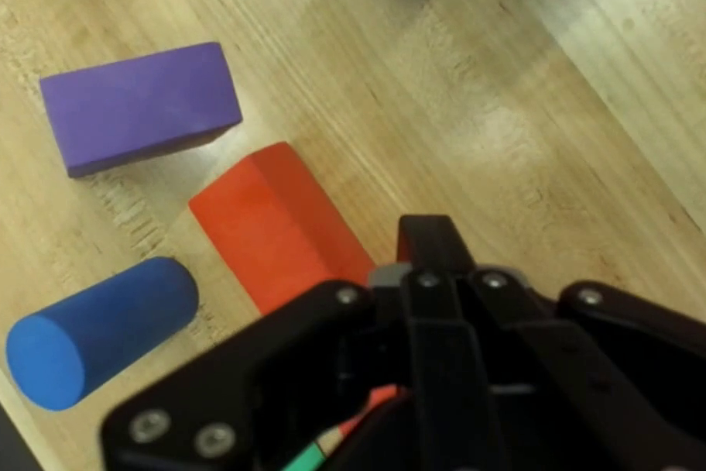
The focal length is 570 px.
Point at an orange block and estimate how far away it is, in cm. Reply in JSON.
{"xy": [286, 243], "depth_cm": 21.9}
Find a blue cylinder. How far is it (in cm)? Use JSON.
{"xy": [80, 340], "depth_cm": 21.0}
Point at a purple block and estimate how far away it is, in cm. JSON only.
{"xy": [142, 108], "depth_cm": 23.2}
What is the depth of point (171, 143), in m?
0.241
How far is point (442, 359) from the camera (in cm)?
9.3
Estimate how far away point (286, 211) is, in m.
0.216
